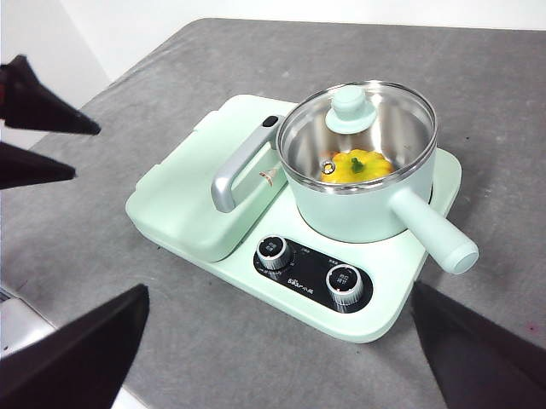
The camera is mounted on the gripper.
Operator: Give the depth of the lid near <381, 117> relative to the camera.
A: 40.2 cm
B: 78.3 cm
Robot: A
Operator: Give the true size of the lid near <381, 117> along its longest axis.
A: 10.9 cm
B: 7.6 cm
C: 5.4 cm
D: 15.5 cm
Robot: D
